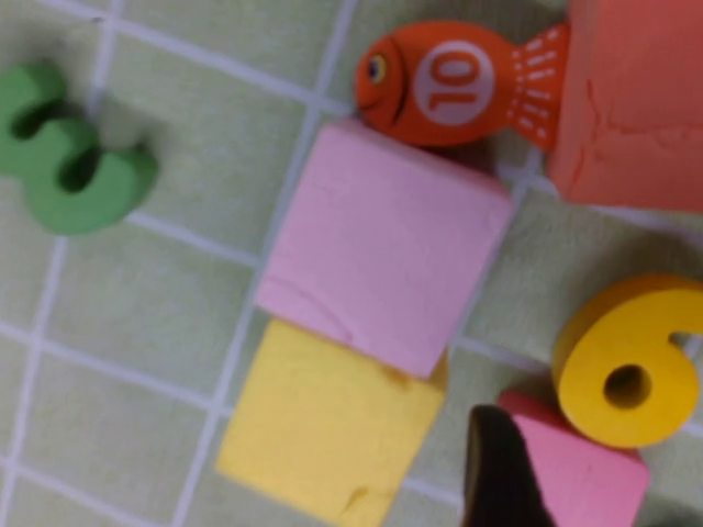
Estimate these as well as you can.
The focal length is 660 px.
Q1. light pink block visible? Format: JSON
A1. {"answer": true}

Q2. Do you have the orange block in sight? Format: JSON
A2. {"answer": true}

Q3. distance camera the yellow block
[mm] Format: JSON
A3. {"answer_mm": 131}

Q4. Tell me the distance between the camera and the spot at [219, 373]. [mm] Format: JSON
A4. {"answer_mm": 173}

